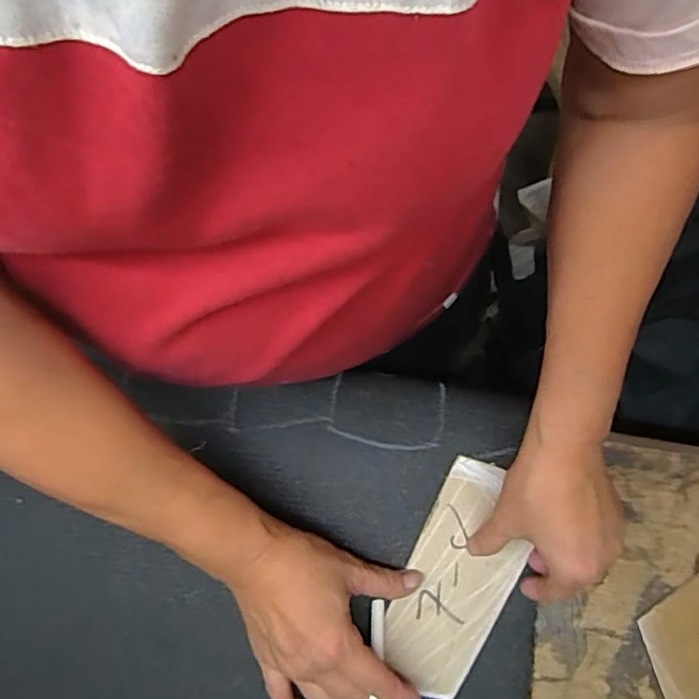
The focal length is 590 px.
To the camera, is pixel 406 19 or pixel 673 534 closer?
pixel 406 19

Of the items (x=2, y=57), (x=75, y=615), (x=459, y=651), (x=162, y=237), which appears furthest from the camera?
(x=75, y=615)

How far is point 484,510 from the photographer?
39.8 cm

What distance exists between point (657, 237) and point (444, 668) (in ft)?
0.971

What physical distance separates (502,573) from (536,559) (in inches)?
0.97

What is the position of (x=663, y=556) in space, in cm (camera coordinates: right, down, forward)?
(21.6, 14.2, 38.3)

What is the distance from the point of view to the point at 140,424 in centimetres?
31.8

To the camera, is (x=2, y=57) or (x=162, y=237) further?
(x=162, y=237)

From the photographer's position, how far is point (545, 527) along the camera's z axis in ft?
1.049

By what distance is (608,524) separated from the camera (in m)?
0.322

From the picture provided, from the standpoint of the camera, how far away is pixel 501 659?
37.7 centimetres

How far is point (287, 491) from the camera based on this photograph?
1.366ft

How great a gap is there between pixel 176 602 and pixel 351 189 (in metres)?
0.327

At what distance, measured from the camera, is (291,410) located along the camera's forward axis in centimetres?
42.6

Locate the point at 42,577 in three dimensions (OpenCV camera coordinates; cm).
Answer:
(-21.2, 16.0, 42.7)

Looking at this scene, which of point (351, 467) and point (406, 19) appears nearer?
point (406, 19)

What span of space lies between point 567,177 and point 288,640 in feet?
0.997

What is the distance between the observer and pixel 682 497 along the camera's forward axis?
0.392 metres

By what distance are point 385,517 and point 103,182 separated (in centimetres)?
28.6

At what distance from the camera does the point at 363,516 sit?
1.334 feet

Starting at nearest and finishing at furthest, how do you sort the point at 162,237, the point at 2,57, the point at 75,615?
the point at 2,57, the point at 162,237, the point at 75,615

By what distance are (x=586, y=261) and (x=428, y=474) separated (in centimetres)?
18.0

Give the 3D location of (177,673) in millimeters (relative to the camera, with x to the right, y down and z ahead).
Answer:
(-114, 217, 398)
